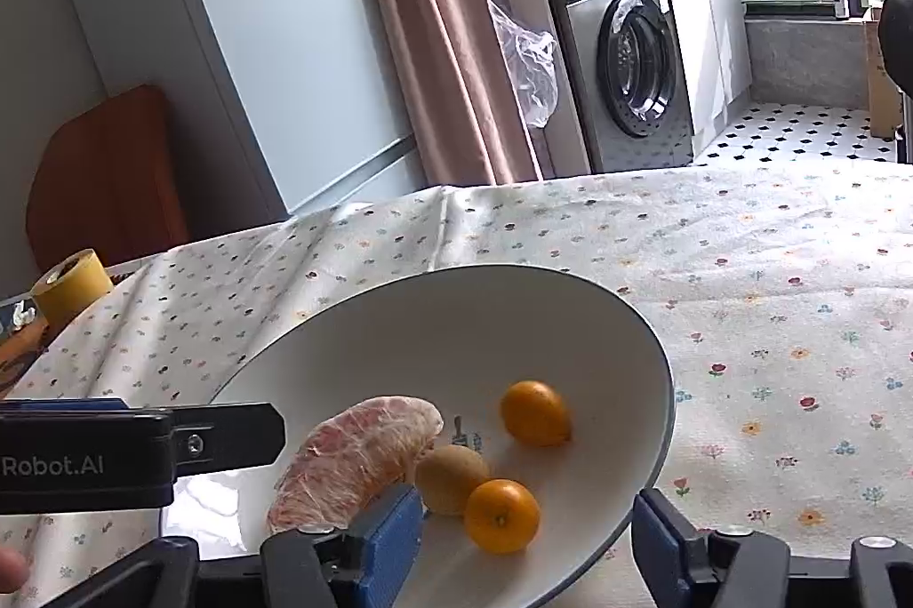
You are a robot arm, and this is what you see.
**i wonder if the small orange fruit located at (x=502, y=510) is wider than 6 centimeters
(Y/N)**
N

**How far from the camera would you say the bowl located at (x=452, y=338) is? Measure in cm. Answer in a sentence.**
Along the camera's viewing axis, the bowl located at (x=452, y=338) is 31.3 centimeters out.

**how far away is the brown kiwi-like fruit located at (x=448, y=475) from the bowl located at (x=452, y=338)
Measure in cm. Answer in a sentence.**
The Euclidean distance from the bowl located at (x=452, y=338) to the brown kiwi-like fruit located at (x=448, y=475) measures 9.3 centimeters.

